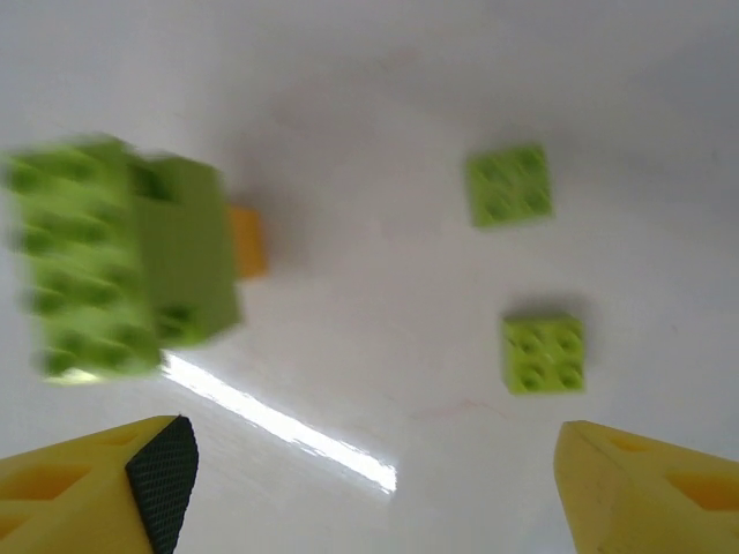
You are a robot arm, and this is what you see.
- How long would a straight line from the spot at pixel (240, 79) to the lego square at (508, 186) be in mm? Reply in plain English.
- That's roughly 133 mm.
- what depth is the green block at (117, 260) at
(in mm) Reply in plain English.
- 117 mm or so.
- How far off is the lego square at (508, 186) from whoever took this picture in mm? Reply in plain English.
- It's about 188 mm away.
- Give the 3D distance separating the spot at pixel (620, 189) and the green block at (117, 260). (in mm) Reply in plain English.
- My estimate is 201 mm.
- How far back from the lens is the spot at pixel (106, 509) in mm? Reply in plain English.
- 65 mm, roughly.
- What depth does the camera see the spot at pixel (620, 189) at in mm? Reply in plain English.
- Roughly 202 mm from the viewpoint.
- Given the spot at pixel (147, 275) and the spot at pixel (699, 328), return the one closer to the camera. Reply in plain English.
- Going with the spot at pixel (147, 275).
- the depth at the spot at pixel (506, 126) in mm? Reply in plain English.
- It's about 203 mm away.
